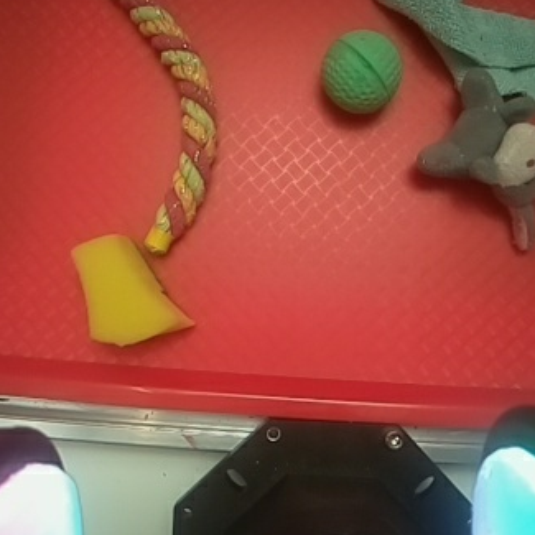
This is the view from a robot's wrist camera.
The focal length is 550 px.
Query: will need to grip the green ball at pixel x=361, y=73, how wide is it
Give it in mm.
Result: 39 millimetres
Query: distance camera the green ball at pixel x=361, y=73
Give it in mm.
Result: 262 millimetres
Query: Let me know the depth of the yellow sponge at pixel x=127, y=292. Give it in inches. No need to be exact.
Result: 10 inches
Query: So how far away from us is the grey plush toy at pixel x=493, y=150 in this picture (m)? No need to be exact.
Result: 0.26 metres
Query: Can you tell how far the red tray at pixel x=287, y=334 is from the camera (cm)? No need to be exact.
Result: 28 centimetres
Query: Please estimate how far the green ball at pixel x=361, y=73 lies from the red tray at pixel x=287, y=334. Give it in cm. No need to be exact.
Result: 14 centimetres
